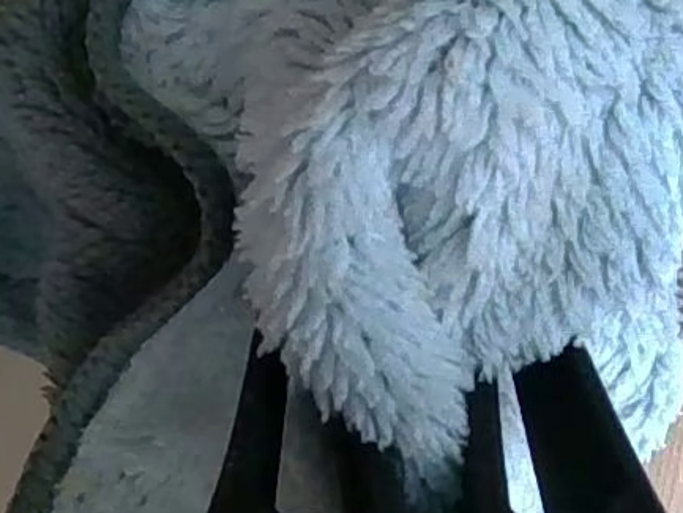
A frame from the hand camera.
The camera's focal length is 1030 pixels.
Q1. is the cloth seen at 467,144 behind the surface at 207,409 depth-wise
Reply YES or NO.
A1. NO.

